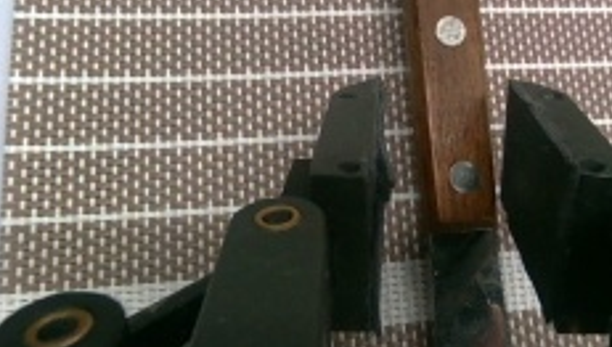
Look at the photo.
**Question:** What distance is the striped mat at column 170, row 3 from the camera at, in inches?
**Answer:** around 4.6 inches

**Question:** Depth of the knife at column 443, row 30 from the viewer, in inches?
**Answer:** around 4.0 inches

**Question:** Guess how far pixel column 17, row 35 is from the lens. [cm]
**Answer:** around 11.7 centimeters

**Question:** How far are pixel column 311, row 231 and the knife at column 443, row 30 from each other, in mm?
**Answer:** around 54 millimeters

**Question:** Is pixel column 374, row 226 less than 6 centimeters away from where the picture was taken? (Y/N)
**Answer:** N

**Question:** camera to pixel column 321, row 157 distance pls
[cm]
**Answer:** around 7.7 centimeters

